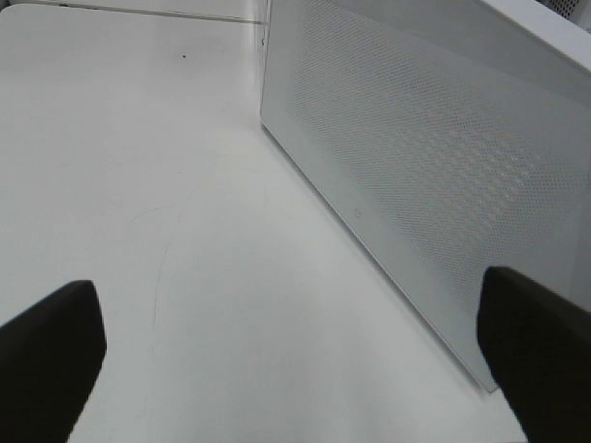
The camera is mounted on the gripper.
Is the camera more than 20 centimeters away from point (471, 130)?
Yes.
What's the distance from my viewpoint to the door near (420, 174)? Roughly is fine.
36 centimeters.
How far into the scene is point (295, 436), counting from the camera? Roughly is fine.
35 centimeters.
